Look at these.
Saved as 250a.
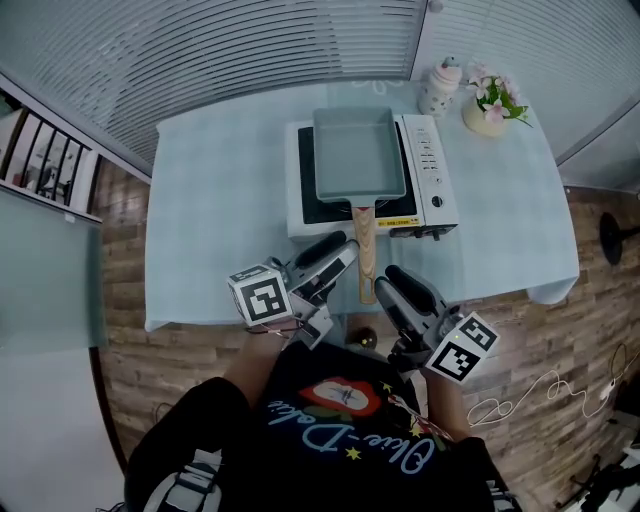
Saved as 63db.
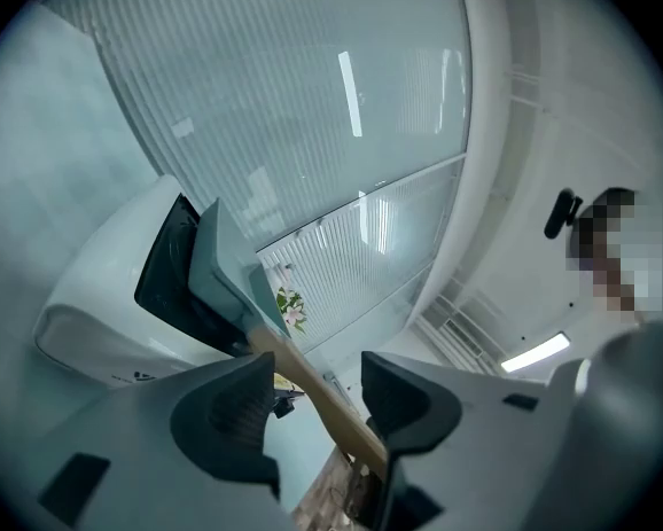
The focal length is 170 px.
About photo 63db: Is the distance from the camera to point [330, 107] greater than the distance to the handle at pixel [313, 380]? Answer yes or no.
Yes

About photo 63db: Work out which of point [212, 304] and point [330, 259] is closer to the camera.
Point [212, 304]

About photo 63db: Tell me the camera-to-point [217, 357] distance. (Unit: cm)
10.4 centimetres

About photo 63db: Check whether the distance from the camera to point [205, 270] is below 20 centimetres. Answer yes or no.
Yes

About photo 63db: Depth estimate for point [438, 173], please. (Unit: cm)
95.1 centimetres

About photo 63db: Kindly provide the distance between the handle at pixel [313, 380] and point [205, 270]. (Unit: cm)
11.7 centimetres

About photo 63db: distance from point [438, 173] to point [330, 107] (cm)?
87.4 centimetres

